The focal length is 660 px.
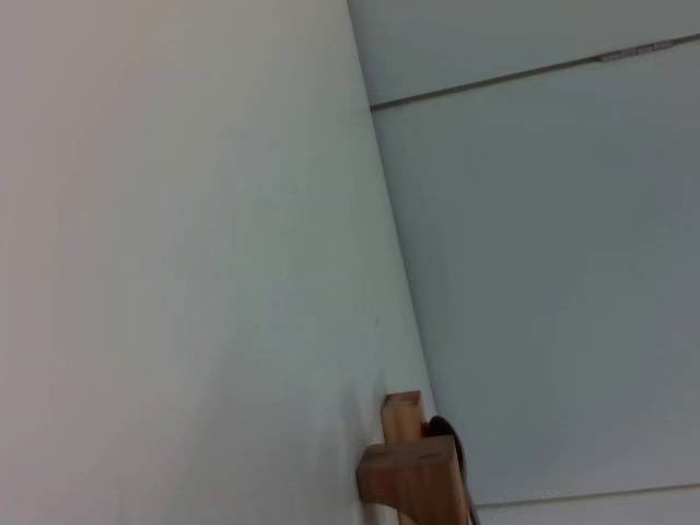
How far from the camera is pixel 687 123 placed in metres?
0.456

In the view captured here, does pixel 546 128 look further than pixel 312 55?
Yes

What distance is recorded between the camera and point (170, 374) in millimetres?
95

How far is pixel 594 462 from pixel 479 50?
1.239 ft

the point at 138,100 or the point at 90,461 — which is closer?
the point at 90,461

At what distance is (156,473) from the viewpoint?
87mm

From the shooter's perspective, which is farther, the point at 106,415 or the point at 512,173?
the point at 512,173

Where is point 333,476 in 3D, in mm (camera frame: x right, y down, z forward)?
(-3, 55, 173)

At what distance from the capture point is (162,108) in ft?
0.361

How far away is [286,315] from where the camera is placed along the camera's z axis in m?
0.158

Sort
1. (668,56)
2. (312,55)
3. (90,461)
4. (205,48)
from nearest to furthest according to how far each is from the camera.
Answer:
(90,461) → (205,48) → (312,55) → (668,56)

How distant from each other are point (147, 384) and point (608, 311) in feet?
1.639

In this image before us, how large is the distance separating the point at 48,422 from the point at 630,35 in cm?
45.6

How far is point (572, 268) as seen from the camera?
0.514 m

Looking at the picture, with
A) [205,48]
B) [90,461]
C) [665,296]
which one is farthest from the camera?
[665,296]

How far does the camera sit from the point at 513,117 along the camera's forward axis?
0.467 m

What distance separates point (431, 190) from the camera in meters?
0.498

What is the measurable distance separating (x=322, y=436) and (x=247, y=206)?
6.3 cm

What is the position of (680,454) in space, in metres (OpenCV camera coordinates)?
(0.294, 0.165, 0.586)

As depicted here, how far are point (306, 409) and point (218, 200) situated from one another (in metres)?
0.059

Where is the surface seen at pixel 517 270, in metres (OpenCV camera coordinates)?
(0.136, 0.004, 0.521)

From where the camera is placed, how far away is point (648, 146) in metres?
0.466

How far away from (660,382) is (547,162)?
0.718 ft
